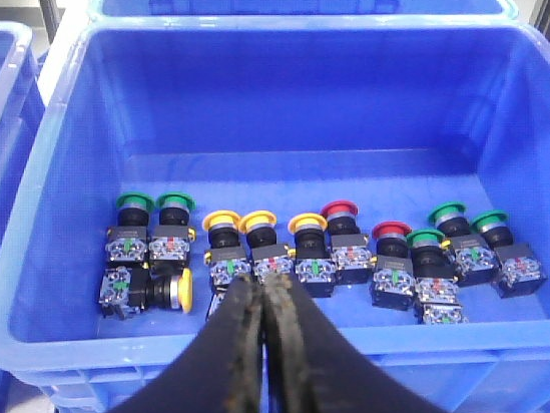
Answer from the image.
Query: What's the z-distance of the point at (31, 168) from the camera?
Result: 0.322 metres
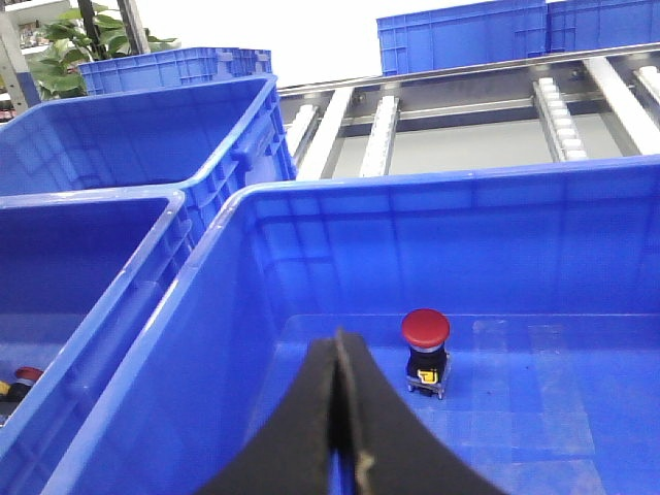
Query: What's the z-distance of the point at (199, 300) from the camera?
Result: 0.383 metres
